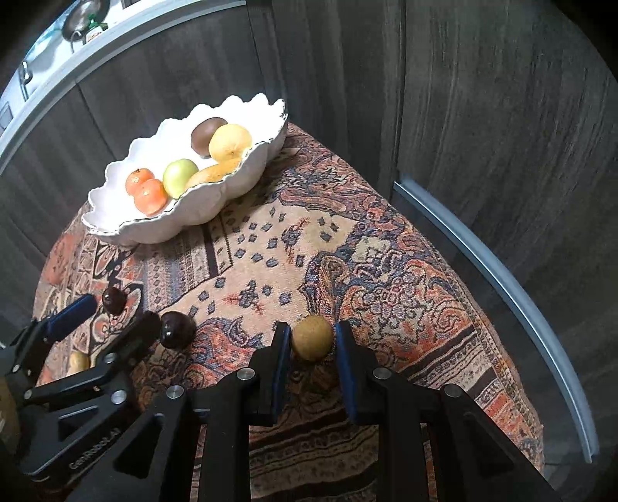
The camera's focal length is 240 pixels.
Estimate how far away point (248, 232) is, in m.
0.210
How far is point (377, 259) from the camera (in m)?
0.177
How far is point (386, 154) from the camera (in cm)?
30.5
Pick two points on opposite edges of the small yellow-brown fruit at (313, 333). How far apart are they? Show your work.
Physical size ≈ 2.4 cm
Edges: (313, 315), (313, 363)
Size in the image = 363 − 315 = 48 px
